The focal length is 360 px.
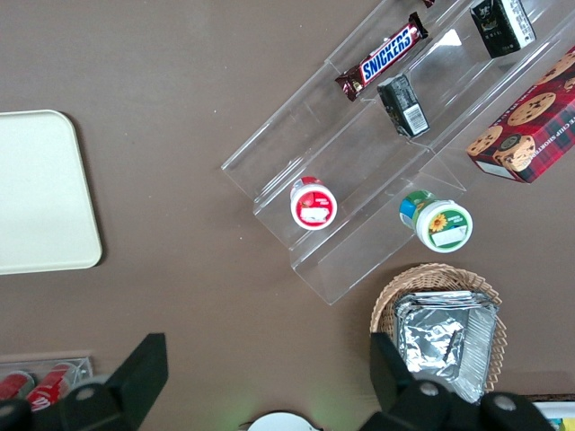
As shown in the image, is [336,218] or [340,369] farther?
[340,369]

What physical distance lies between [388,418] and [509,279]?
2.224ft

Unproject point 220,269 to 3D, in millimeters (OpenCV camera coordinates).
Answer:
(-126, 99, 619)

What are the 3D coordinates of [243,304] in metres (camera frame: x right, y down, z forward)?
(-0.088, 0.165, 0.640)

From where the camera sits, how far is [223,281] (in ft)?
2.054

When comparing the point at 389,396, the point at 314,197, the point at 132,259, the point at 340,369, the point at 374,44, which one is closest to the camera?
the point at 389,396

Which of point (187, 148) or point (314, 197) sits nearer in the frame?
point (314, 197)

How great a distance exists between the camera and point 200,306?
2.095ft

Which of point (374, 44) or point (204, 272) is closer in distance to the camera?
point (374, 44)

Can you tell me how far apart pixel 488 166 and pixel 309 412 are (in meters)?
0.576

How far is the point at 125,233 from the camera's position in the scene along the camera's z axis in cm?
59.7

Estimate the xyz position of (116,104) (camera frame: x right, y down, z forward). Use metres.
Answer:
(-0.265, -0.163, 0.538)

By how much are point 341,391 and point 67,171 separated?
62.4 centimetres

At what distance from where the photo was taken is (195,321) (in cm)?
64.6

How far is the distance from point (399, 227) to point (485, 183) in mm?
186

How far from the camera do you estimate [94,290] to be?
0.627 m

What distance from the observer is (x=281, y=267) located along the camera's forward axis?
0.622 metres

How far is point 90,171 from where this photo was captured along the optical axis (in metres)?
0.566

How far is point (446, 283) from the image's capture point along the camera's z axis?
615 millimetres

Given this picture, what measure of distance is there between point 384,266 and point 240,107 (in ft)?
1.206

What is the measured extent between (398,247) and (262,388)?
0.391 metres

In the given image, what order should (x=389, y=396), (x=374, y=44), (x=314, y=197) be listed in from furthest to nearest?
1. (x=374, y=44)
2. (x=314, y=197)
3. (x=389, y=396)

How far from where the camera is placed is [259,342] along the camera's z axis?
2.174 ft
